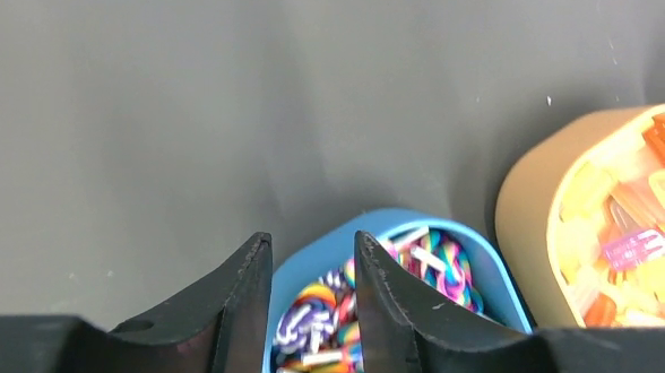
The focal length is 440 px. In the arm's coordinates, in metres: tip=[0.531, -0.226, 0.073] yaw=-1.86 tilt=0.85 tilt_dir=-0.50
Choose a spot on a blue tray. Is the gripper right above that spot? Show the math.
Blue tray: at (327, 253)
Going straight down, the gripper lands at: (289, 227)
Offset right in the image ≈ 0.012 m
Offset up in the image ≈ -0.009 m
Image right, in the arm's axes = (cos(yaw), sin(yaw)) = (cos(-1.86), sin(-1.86)) = (-0.285, -0.958)
Image up, in the arm's axes = (-sin(yaw), cos(yaw)) = (0.958, -0.285)
Move = offset right * image right + offset up * image up = 0.012 * (-0.285, -0.958) + (-0.009) * (0.958, -0.285) = (-0.012, -0.009) m
New position = tip + move = (0.531, -0.226) + (-0.012, -0.009) = (0.519, -0.235) m
Length of the move = sqrt((-0.012)^2 + (-0.009)^2) = 0.015 m
Lined up (within 0.02 m)? 0.015 < 0.02, so yes
